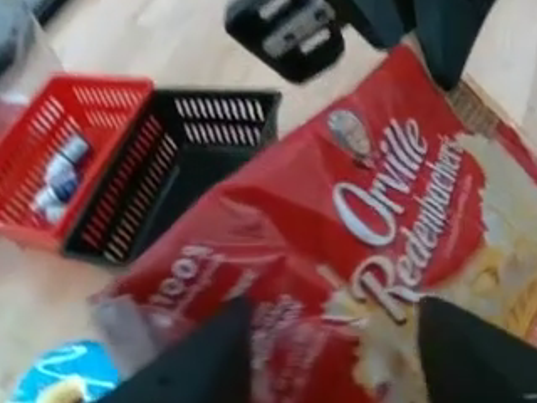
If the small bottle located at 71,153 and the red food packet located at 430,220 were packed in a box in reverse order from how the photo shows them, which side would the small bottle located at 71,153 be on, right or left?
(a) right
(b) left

a

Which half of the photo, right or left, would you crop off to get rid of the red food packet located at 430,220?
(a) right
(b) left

a

